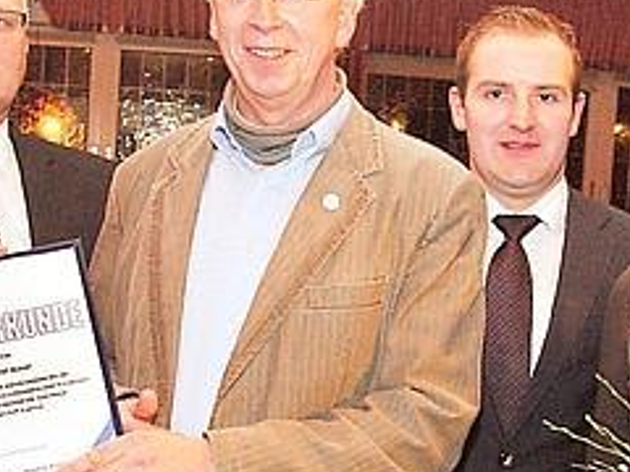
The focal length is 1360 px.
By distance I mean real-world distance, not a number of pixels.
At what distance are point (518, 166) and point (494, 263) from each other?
0.72 feet

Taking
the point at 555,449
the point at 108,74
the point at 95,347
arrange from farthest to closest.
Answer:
1. the point at 108,74
2. the point at 555,449
3. the point at 95,347

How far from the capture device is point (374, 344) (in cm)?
205

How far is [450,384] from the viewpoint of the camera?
2.05 metres

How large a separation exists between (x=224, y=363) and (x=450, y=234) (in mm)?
397

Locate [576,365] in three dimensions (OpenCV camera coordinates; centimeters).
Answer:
(50, 25, 260)

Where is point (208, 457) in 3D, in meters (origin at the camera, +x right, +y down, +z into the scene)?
(-0.15, 0.31, 1.90)

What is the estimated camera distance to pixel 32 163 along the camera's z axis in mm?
2910

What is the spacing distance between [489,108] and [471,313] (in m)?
0.89

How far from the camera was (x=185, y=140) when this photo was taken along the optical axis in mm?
2330

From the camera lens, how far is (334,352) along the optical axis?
201 cm

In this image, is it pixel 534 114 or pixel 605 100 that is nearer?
pixel 534 114

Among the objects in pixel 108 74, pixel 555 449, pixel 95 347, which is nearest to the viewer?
pixel 95 347

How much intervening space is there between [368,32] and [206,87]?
5.01ft

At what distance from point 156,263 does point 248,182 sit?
20 cm

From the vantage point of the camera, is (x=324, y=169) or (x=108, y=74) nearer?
(x=324, y=169)

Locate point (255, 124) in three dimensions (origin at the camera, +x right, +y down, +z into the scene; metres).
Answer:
(-0.09, -0.18, 2.18)

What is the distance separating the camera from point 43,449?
77.5 inches

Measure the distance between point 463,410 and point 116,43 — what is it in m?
10.4

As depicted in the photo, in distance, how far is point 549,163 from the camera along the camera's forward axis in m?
2.85

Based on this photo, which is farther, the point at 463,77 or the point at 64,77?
the point at 64,77

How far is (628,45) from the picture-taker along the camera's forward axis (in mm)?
12777

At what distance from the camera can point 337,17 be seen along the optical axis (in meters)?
2.17
